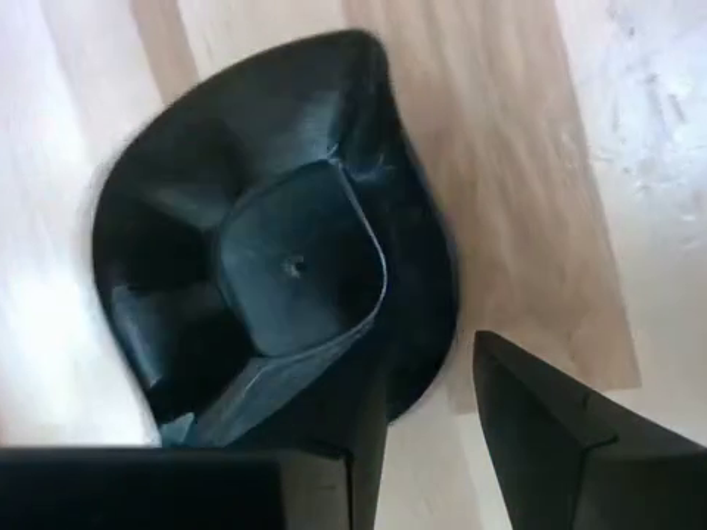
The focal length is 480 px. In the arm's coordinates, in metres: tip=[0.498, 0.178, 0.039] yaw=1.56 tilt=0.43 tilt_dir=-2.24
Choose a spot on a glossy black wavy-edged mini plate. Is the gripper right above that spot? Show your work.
Glossy black wavy-edged mini plate: pixel (268, 265)
Going straight down, the gripper lands at: (439, 342)
Gap right in the picture ≈ -0.041 m
Gap up in the picture ≈ 0.018 m
Picture right, in the arm's axes = (cos(yaw), sin(yaw)) = (cos(1.56), sin(1.56)) = (0.011, 1.000)
Picture up, in the arm's axes = (-sin(yaw), cos(yaw)) = (-1.000, 0.011)
Move = gap right * picture right + gap up * picture up = -0.041 * (0.011, 1.000) + 0.018 * (-1.000, 0.011) = (-0.018, -0.041) m
New position = tip + move = (0.498, 0.178) + (-0.018, -0.041) = (0.480, 0.137) m
Distance to move = sqrt((-0.018)^2 + (-0.041)^2) = 0.045 m
Lined up (within 0.02 m)? 0.045 >= 0.02, so no
